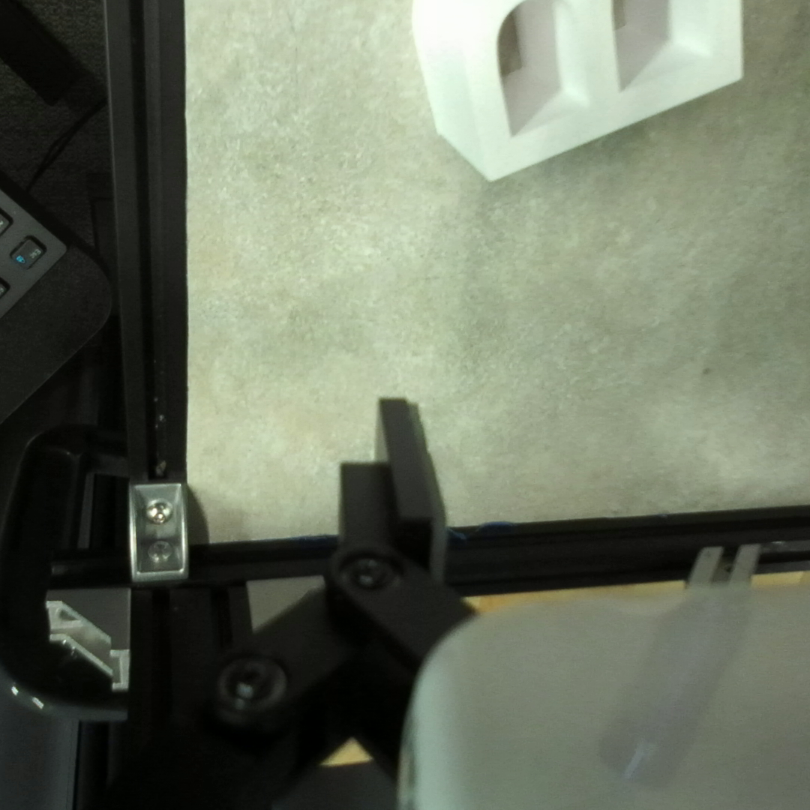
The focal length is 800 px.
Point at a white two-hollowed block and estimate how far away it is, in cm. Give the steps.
Location: (548, 71)
Edge pixels: (427, 90), (712, 90)
Size in pixels = 712 − 427 = 285 px
Actual size ≈ 6.7 cm
Distance from the camera = focal length × actual size ÷ size in pixels = 800 × 6.7 ÷ 285 = 18.8 cm
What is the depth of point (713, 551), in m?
0.318
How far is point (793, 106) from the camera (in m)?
0.239
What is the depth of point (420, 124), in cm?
22.3
